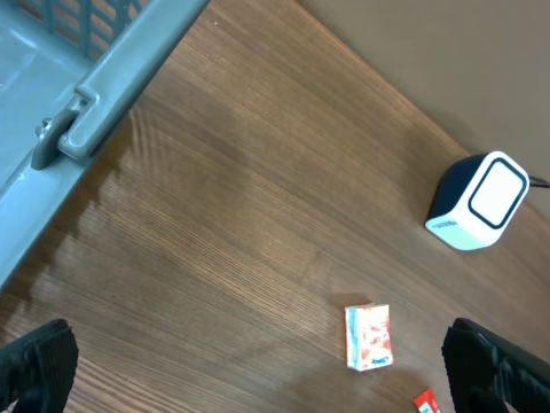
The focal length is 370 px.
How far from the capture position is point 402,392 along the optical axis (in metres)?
0.484

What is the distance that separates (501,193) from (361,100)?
0.736 ft

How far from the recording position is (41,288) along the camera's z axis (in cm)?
33.9

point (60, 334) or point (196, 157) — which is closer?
point (60, 334)

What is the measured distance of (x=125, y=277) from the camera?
37.0 centimetres

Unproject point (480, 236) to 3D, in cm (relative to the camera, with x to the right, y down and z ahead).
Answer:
(27.6, 4.1, 50.5)

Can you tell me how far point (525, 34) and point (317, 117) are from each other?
245 mm

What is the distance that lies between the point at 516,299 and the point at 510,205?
18.5 cm

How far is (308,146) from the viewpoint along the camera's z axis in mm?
482

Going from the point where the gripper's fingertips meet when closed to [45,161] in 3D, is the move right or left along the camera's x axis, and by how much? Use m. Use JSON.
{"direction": "left", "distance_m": 0.122}

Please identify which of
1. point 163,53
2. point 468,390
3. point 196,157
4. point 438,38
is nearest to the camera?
point 468,390

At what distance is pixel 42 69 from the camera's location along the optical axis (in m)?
0.367

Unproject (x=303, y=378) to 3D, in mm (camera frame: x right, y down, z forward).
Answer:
(32, 199, 431)

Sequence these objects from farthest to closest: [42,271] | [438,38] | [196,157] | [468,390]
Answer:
[438,38], [196,157], [42,271], [468,390]

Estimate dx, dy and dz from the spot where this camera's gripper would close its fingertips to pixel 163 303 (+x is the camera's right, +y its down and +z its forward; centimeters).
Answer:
(-11.2, 6.6, 28.6)

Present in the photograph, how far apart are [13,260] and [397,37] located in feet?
1.617

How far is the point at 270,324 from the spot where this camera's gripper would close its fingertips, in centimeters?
34.5

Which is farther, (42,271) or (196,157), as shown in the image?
(196,157)

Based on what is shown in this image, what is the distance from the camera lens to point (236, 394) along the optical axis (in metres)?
0.398

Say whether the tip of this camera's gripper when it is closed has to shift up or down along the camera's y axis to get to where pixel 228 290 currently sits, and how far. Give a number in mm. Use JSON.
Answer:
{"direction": "down", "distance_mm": 59}

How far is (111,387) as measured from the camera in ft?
1.150

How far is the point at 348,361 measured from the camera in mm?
450

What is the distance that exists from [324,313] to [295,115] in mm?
251

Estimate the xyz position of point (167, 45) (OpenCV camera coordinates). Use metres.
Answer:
(-0.061, -0.092, 0.210)

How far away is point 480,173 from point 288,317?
31.1 centimetres

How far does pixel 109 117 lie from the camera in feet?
0.635

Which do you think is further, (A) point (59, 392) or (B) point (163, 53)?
(B) point (163, 53)
